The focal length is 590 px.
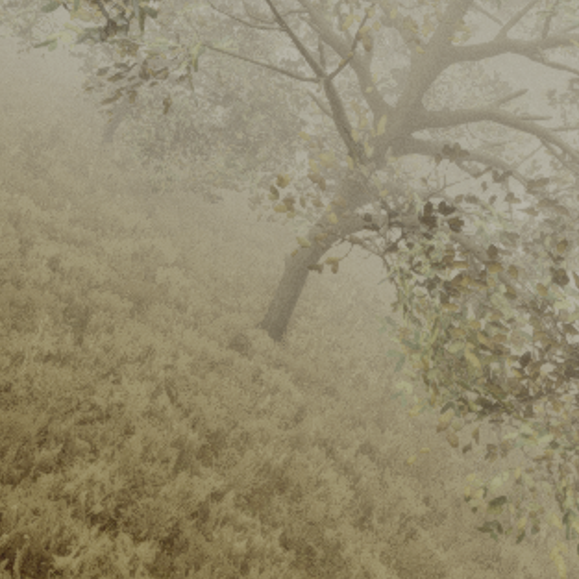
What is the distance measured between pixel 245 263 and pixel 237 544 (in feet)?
23.4

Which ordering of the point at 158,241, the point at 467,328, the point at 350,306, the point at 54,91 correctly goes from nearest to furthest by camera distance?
the point at 467,328, the point at 158,241, the point at 350,306, the point at 54,91

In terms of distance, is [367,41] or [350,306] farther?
[350,306]

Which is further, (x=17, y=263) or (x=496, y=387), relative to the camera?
(x=17, y=263)

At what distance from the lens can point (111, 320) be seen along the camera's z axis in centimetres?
833

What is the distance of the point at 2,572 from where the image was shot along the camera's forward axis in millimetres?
4756

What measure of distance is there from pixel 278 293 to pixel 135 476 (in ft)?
15.2

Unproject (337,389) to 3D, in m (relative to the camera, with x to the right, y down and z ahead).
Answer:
(0.82, 1.50, 9.34)

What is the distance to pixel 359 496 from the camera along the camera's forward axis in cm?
715

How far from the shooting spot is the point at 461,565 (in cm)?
665

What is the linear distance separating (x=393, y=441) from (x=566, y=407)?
3529 millimetres

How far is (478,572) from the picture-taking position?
6522 mm

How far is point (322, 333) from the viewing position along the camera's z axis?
10.1 m

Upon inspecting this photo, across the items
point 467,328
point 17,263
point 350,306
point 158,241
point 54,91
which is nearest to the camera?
point 467,328

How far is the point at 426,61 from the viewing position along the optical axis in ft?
27.6

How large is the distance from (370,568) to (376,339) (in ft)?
19.0

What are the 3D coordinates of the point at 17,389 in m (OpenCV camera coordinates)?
(-2.49, 0.89, 6.22)

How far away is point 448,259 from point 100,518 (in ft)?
12.5

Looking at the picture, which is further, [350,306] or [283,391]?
[350,306]

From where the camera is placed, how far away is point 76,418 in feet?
20.7

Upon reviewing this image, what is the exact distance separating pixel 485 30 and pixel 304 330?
15.0 metres

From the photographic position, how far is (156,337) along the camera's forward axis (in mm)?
8255

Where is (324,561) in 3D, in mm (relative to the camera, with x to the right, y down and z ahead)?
(428, 2732, 6382)
